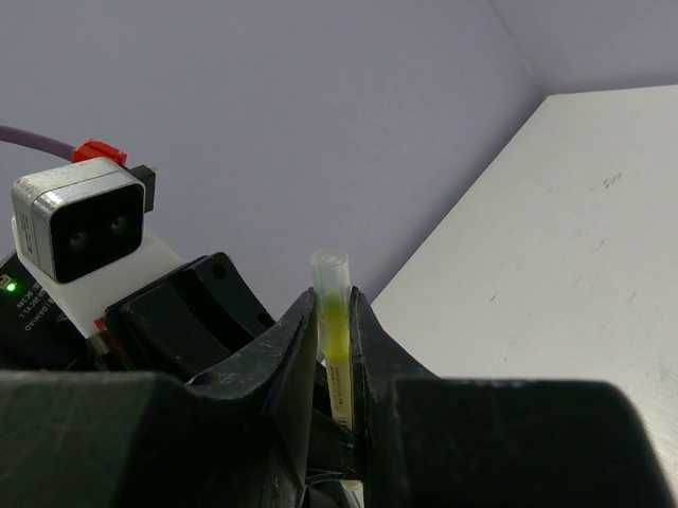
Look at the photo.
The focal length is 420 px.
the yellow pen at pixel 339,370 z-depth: 15.8 cm
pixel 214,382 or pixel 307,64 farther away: pixel 307,64
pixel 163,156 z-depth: 60.1 cm
